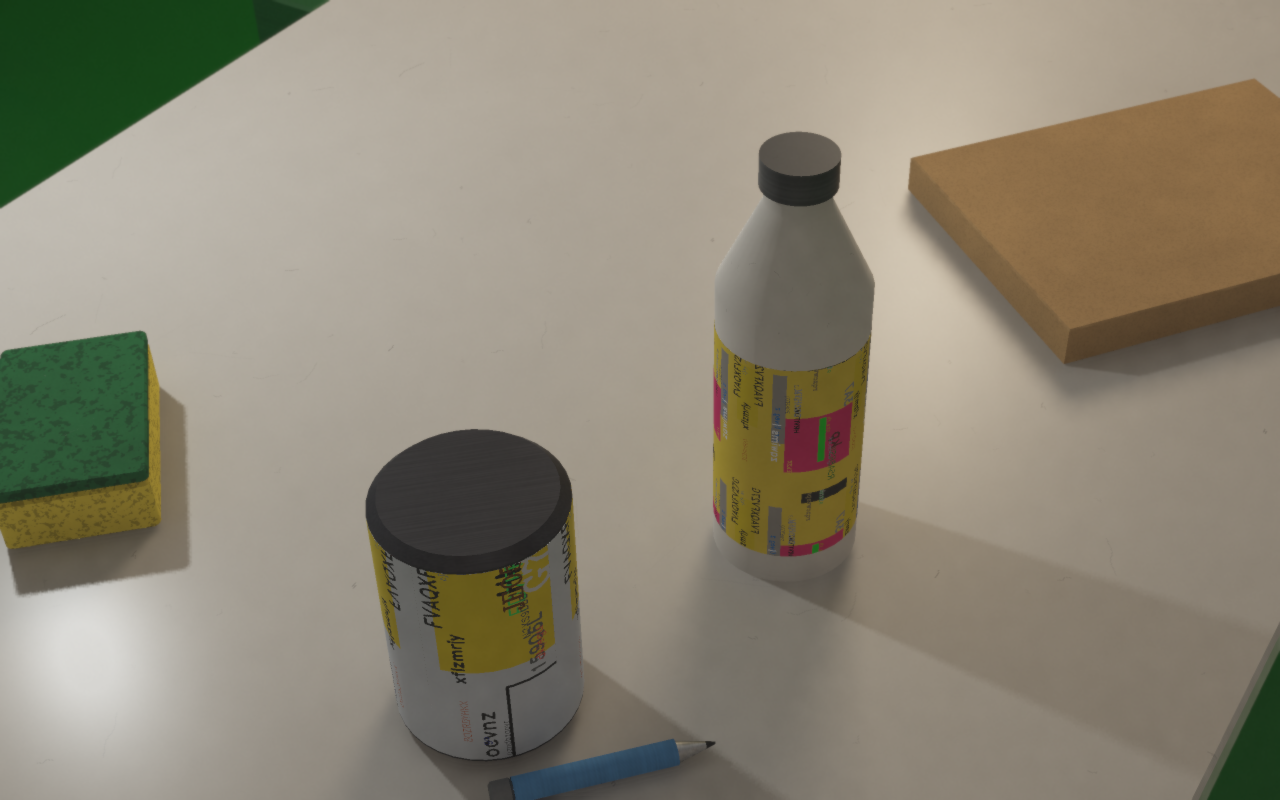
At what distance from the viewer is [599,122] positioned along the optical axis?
1.032m

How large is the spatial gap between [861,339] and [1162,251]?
0.274 meters

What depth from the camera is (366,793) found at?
26.42 inches

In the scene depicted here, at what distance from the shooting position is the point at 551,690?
26.26 inches

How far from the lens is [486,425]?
83.1 cm

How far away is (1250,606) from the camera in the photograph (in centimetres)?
73.4

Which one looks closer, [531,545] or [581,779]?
[531,545]

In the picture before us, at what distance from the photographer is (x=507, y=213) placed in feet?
3.160

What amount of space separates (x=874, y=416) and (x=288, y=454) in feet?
0.888

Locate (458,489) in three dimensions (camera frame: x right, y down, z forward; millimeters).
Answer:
(-65, 32, 636)

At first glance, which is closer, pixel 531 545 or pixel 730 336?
pixel 531 545

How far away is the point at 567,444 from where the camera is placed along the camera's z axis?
81.9 cm

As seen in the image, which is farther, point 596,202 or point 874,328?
point 596,202

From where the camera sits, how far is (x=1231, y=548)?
75.9 cm

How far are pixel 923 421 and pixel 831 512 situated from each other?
11.5cm

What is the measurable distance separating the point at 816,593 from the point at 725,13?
503mm

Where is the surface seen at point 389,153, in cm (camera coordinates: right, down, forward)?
(-14.2, -14.0, 101.2)
